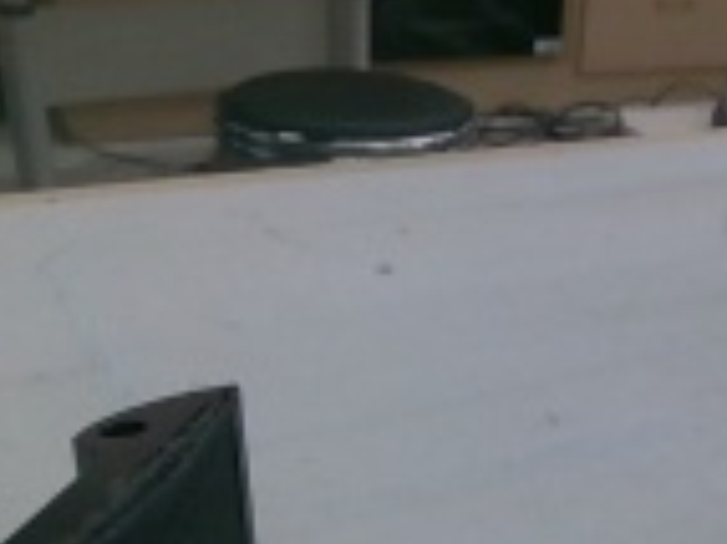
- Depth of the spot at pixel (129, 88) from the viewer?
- 192.0 cm
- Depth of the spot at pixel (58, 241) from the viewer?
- 37.1 cm
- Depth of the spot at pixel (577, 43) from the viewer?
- 292.9 cm
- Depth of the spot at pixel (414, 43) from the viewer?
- 275.7 cm
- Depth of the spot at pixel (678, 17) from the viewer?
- 303.2 cm
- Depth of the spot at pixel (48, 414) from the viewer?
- 27.0 cm
